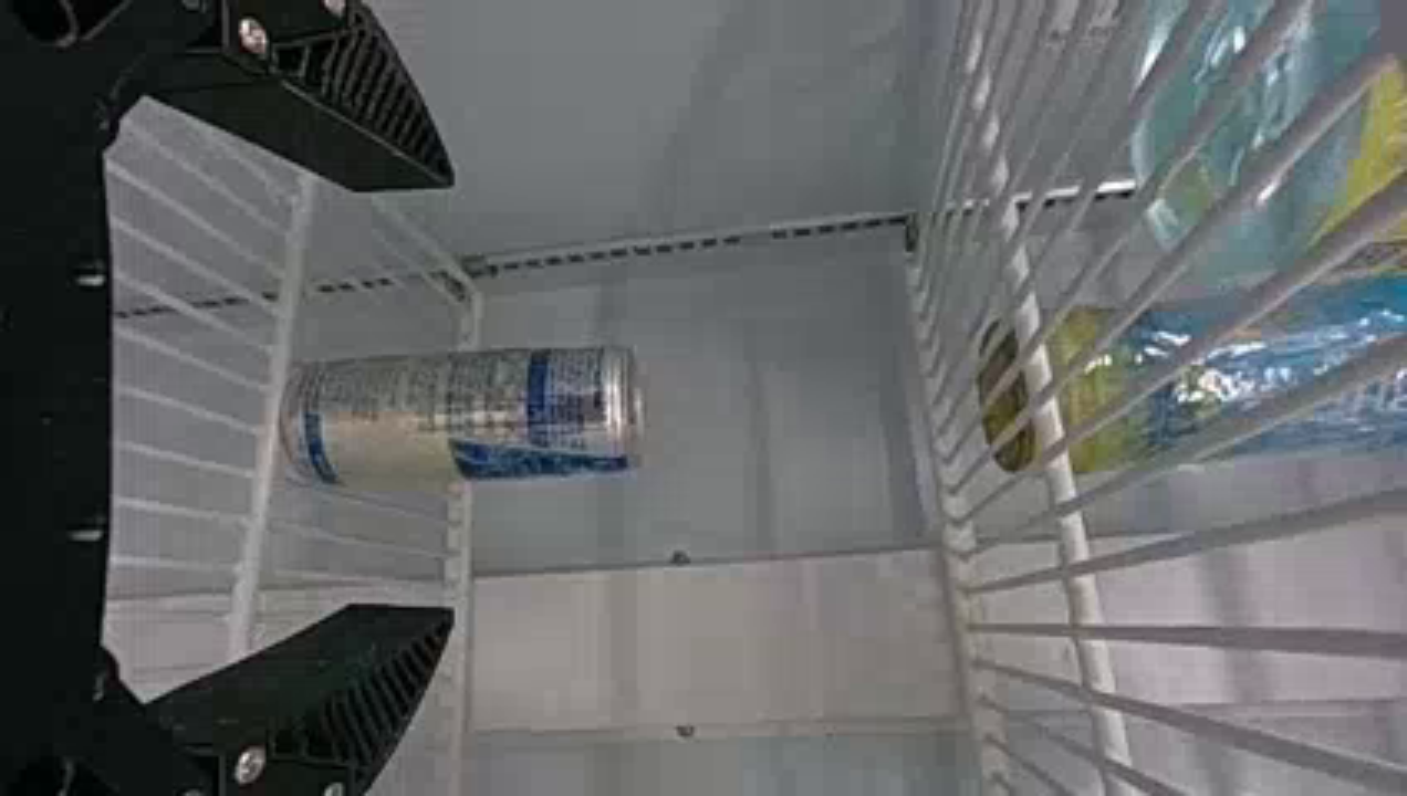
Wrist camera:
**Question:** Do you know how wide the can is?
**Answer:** About 1.9 inches.

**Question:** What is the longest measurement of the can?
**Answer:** Around 5.3 inches long.

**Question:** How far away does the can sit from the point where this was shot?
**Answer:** Somewhere near 10.7 inches.

